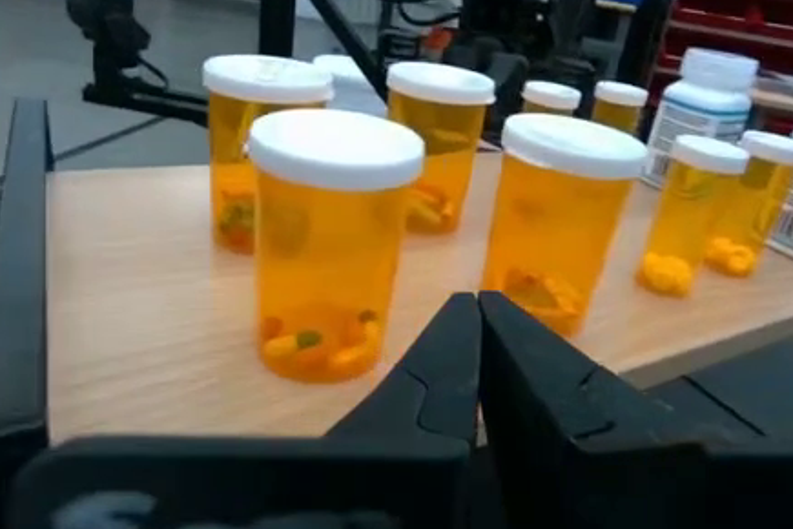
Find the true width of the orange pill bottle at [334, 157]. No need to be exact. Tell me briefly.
37 millimeters, roughly.

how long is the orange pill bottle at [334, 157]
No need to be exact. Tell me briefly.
It measures roughly 74 millimeters.

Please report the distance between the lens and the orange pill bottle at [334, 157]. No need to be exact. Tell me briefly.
136 millimeters or so.

